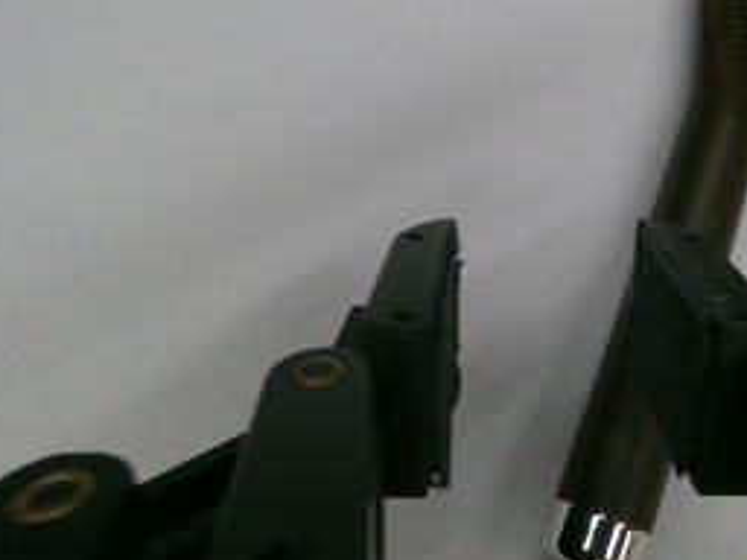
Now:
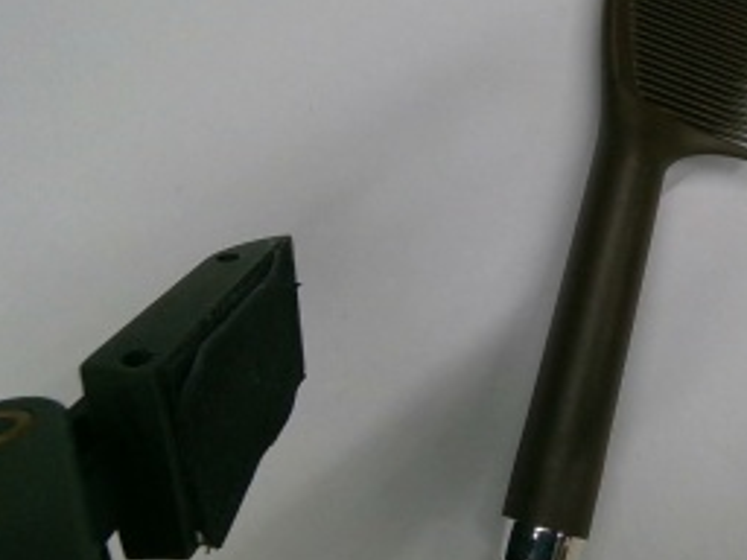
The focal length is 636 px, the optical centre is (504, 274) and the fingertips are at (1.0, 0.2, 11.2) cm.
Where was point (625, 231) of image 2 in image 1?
[717, 195]
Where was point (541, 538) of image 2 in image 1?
[598, 526]
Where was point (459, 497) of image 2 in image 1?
[507, 473]
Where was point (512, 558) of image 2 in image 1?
[564, 546]
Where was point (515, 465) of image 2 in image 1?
[574, 444]
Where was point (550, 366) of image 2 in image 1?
[621, 338]
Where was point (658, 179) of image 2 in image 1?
out of view
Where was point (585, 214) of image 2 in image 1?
[671, 175]
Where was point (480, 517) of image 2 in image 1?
[529, 497]
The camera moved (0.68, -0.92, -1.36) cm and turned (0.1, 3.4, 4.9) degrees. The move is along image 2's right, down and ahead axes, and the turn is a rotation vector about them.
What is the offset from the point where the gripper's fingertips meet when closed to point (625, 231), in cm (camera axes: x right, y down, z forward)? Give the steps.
Match in image 1: (717, 195)
Lens distortion: small
Without the rotation = (717, 195) rotated by (-0.1, -3.4, -4.9) degrees = (669, 182)
Shift in y = 182 - 231 = -49 px
Pixels from centre = 182 - 274 = -92 px
Depth = (focal length * move down - pixels from centre * move ahead) / shift = (636 * (-0.92) - (-92) * (-1.36)) / (-49) = (-585.12 - 125.12) / (-49) = -710.24 / (-49) = 14.5 cm
Right of the camera = (x - centre x) * depth / focal length = (625 - 504) * 14.5 / 636 = 2.8 cm
Down from the camera = (y - centre y) * depth / focal length = (231 - 274) * 14.5 / 636 = -1.0 cm
Offset = (right, down, depth) - fingertips = (2.8, -1.0, 14.5) - (1.0, 0.2, 11.2) = (1.8, -1.2, 3.3) cm
Would closing now pinch that exact spot? no
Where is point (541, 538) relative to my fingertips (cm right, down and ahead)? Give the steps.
Match in image 1: (598, 526)
Lens distortion: small
Without the rotation = (598, 526) rotated by (-0.1, -3.4, -4.9) degrees = (581, 518)
Shift in x = 581 - 541 = 40 px
Pixels from centre = 581 - 504 = 77 px
Depth = (focal length * move right - pixels from centre * move ahead) / shift = (636 * 0.68 - 77 * (-1.36)) / 40 = (432.48 - (-104.72)) / 40 = 537.2 / 40 = 13.4 cm
Right of the camera = (x - centre x) * depth / focal length = (541 - 504) * 13.4 / 636 = 0.8 cm
Down from the camera = (y - centre y) * depth / focal length = (538 - 274) * 13.4 / 636 = 5.6 cm
Offset = (right, down, depth) - fingertips = (0.8, 5.6, 13.4) - (1.0, 0.2, 11.2) = (-0.2, 5.4, 2.2) cm
Would closing now pinch that exact spot? no
